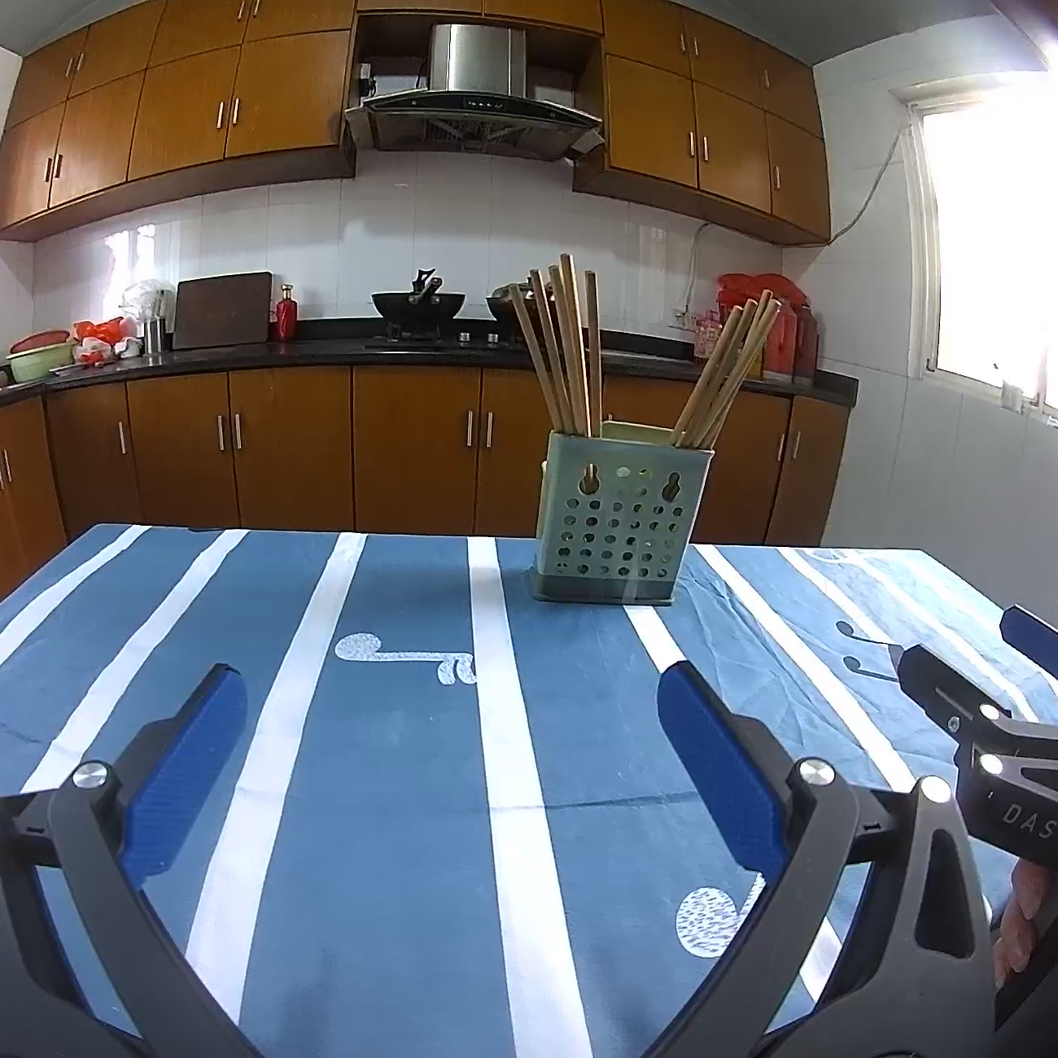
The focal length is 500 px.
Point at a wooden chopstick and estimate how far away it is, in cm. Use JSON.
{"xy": [526, 321], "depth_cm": 30.6}
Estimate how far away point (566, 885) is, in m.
0.185
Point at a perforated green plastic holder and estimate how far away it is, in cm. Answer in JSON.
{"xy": [611, 541], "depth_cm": 39.4}
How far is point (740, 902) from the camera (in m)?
0.161
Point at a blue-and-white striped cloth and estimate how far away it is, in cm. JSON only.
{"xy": [453, 839], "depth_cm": 21.1}
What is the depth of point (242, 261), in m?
1.719
